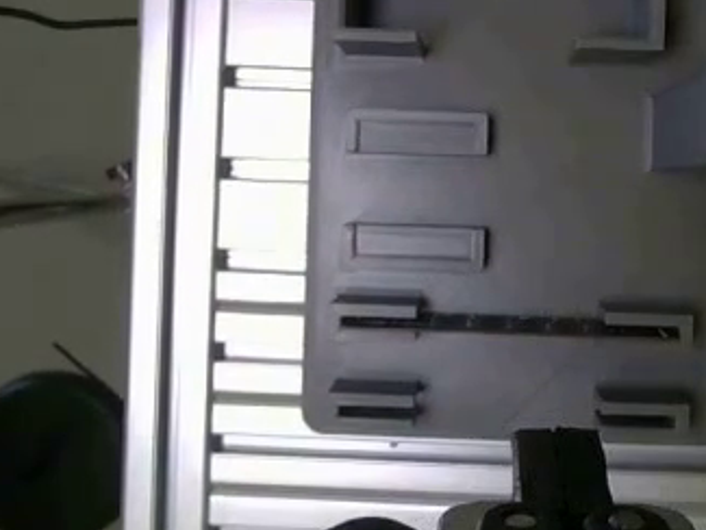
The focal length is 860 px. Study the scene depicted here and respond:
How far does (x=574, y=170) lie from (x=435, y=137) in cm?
5.9

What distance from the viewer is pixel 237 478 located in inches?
15.39

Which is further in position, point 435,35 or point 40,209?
point 40,209

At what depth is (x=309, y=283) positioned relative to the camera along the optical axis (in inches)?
14.50

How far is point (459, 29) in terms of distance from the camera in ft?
1.151

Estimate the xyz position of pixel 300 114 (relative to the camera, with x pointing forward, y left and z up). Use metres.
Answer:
(0.371, 0.022, 0.065)

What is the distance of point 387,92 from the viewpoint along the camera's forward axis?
0.356 meters

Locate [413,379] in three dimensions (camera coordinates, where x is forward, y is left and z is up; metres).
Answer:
(0.366, -0.026, -0.048)

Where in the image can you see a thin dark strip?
(511, 322)

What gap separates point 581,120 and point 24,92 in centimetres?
106.2

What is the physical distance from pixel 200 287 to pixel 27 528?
1016 millimetres

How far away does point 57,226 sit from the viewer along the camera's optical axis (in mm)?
1250

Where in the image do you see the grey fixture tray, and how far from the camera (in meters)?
(572, 213), 0.349 meters

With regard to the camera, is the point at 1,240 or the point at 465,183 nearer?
the point at 465,183

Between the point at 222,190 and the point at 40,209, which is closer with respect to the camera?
the point at 222,190

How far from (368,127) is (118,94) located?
944mm

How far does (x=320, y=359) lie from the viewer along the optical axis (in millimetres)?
370

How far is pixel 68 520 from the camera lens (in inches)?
49.62

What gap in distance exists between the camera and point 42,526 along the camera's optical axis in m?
1.264
